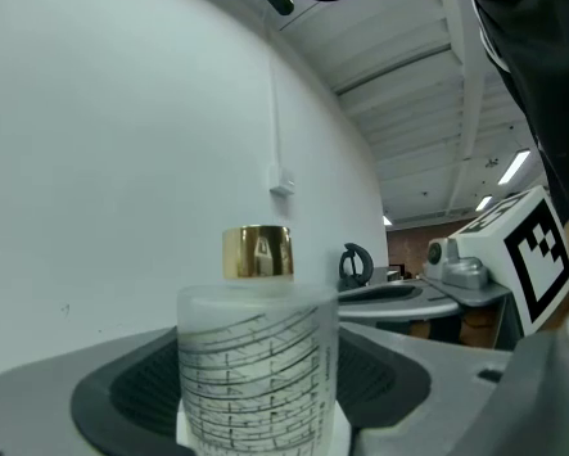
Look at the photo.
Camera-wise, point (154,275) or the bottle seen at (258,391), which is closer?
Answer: The bottle seen at (258,391).
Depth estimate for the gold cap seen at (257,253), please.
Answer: About 7.2 cm.
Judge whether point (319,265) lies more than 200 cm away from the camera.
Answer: Nope.
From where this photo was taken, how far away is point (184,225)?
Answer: About 36.9 cm.
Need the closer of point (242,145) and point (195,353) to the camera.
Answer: Point (195,353).
